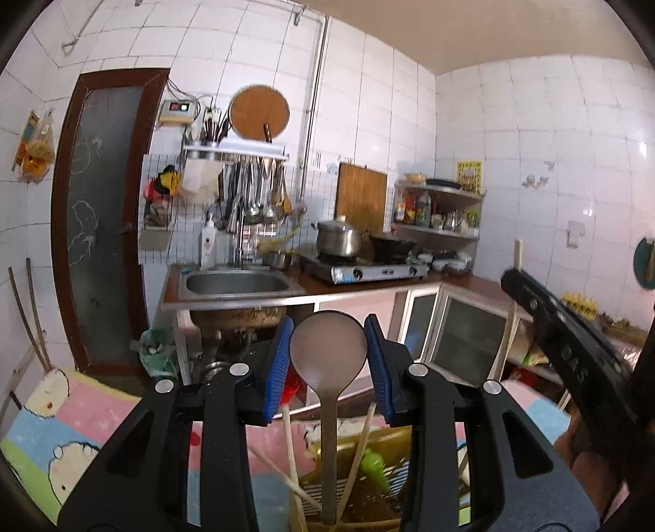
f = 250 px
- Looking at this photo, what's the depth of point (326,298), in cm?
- 104.6 centimeters
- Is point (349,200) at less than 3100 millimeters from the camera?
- yes
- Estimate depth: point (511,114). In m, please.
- 1.390 meters
